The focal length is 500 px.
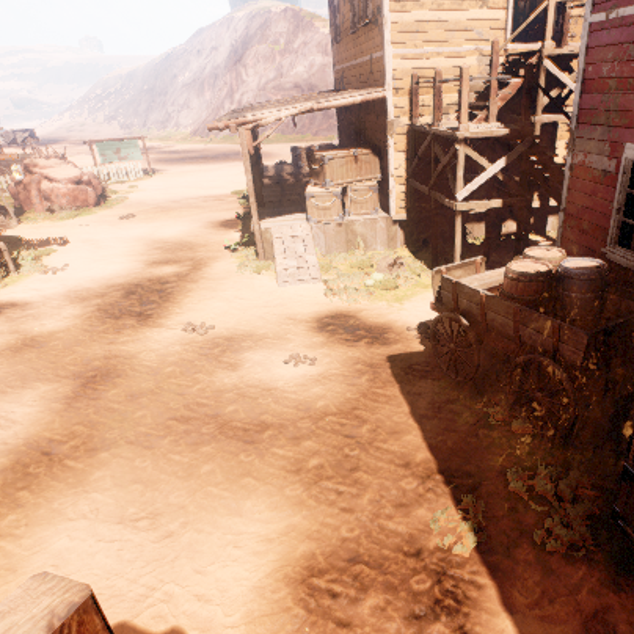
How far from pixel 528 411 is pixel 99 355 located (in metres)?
7.91

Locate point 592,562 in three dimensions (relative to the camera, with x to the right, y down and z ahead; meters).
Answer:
(2.73, 2.44, 4.48)

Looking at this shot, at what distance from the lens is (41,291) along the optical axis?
14160 millimetres

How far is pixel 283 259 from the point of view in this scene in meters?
13.6

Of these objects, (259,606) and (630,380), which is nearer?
(259,606)

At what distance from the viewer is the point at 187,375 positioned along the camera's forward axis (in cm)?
904

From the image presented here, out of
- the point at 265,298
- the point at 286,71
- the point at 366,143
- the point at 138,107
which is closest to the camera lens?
the point at 265,298

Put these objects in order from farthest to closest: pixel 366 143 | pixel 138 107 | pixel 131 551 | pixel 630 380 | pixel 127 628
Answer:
1. pixel 138 107
2. pixel 366 143
3. pixel 630 380
4. pixel 131 551
5. pixel 127 628

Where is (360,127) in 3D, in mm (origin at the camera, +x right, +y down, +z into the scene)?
(1529, -6145, 17183)

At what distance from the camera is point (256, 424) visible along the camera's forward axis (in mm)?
7420

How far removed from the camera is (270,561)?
5.07 m

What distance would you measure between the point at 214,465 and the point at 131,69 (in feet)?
301

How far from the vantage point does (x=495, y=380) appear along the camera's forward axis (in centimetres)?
778

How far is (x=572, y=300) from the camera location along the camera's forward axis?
647 cm

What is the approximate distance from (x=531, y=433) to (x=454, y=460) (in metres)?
1.20

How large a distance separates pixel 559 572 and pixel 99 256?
1597 centimetres

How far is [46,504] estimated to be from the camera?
20.9 feet

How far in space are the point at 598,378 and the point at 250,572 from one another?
496 cm

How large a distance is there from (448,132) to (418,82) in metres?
2.90

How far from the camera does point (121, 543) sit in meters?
5.58

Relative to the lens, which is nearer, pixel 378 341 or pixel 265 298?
pixel 378 341

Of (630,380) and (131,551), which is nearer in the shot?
(131,551)

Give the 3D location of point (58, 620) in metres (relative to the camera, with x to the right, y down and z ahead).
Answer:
(-0.48, 0.57, 0.95)
